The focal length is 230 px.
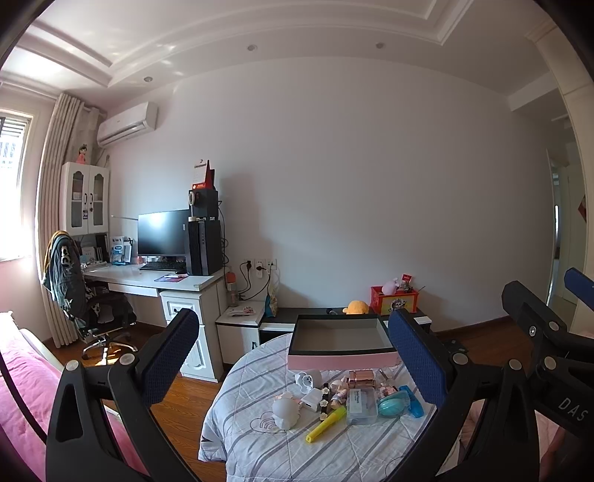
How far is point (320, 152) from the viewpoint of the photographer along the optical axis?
5.412 ft

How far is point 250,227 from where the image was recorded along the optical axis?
173.5 centimetres

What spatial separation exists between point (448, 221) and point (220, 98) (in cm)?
225.2

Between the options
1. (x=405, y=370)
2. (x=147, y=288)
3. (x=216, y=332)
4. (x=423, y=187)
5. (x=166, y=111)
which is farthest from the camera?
(x=166, y=111)

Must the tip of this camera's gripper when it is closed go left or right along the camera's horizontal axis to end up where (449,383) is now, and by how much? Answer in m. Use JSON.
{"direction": "right", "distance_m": 0.056}

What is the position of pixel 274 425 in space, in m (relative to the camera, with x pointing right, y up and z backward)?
(-0.033, -0.341, -0.327)

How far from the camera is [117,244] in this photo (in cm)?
182.7

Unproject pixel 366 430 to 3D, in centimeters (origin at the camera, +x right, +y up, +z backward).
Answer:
(13.6, -34.2, -29.8)

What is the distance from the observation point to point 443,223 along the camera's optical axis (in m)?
1.604

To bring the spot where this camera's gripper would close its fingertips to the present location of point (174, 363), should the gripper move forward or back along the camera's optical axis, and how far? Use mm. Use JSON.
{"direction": "back", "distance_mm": 51}

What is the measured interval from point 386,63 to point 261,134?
1.404 metres

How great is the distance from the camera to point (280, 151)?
167.3 centimetres

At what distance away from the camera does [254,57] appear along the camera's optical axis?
1529 millimetres

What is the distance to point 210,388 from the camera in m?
1.238

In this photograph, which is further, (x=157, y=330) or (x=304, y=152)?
(x=157, y=330)

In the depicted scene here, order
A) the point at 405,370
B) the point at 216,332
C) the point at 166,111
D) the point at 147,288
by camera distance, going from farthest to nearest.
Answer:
the point at 166,111 > the point at 216,332 > the point at 147,288 > the point at 405,370

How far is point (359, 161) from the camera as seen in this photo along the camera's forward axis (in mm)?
1631

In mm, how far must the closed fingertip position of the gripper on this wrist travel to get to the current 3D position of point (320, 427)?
341

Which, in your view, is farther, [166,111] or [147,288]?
[166,111]

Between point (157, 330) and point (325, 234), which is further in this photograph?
point (157, 330)

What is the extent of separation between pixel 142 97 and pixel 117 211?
129.9cm

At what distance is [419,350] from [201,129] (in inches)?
83.08

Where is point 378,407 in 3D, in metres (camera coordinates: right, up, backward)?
(0.168, -0.318, -0.337)

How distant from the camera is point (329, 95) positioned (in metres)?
1.598

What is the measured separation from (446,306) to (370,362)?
1676mm

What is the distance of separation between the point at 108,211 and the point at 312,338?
2448mm

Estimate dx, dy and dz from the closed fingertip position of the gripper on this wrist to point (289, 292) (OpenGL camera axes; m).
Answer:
(-0.015, -0.342, -1.621)
